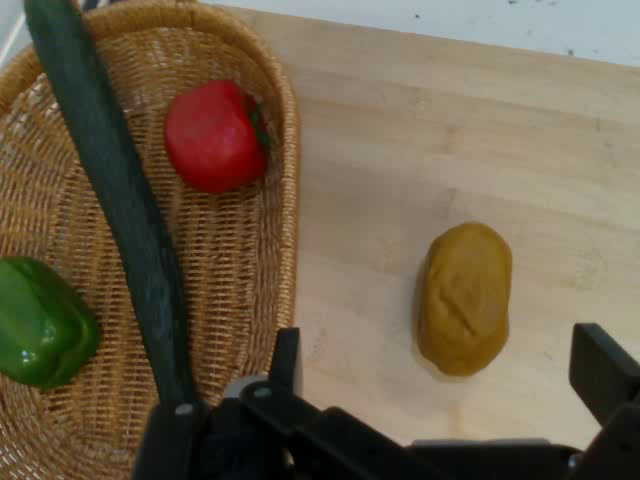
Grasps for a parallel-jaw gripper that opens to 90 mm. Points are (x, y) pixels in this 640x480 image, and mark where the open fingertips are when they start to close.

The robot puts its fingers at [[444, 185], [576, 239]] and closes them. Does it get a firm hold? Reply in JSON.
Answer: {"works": false, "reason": "misses"}

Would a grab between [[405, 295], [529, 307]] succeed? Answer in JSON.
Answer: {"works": true}

